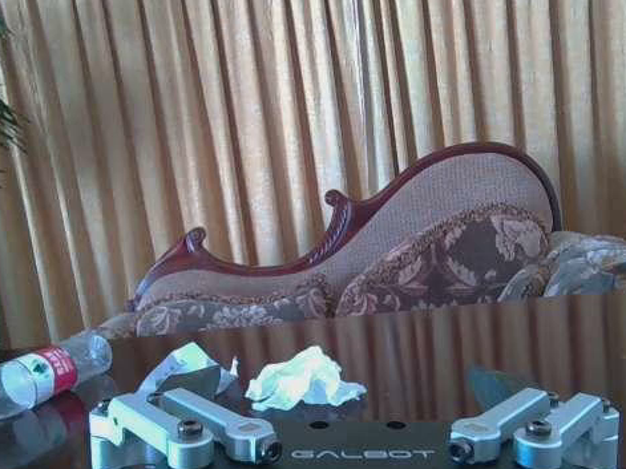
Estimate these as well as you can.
closest to cam between the point at [505, 105] and the point at [387, 393]?
Answer:
point at [387, 393]
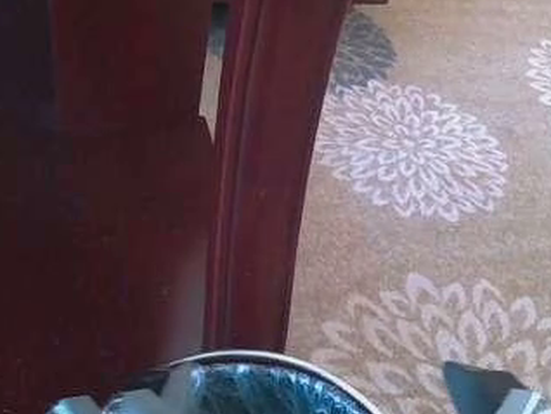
closest to cam between the point at [447, 295] and the point at [404, 38]?
Answer:
point at [447, 295]
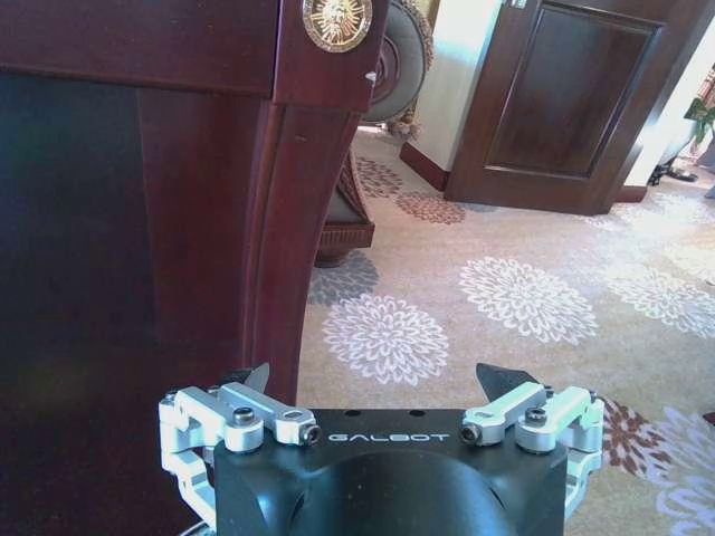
closest to cam between the point at [574, 160] and the point at [634, 441]?
Answer:
point at [634, 441]
